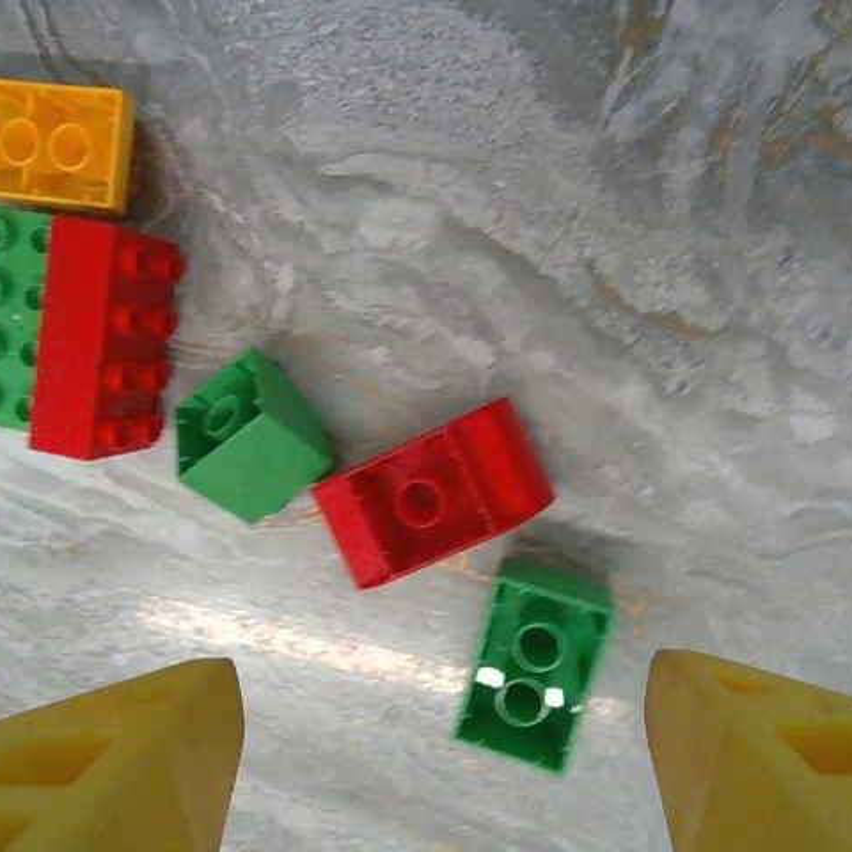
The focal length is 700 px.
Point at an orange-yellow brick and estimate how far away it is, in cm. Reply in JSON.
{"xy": [41, 142], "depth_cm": 19.2}
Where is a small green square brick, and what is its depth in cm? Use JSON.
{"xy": [254, 444], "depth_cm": 18.3}
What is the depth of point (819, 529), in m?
0.187
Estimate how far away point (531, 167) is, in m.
0.191
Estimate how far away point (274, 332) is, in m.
0.207
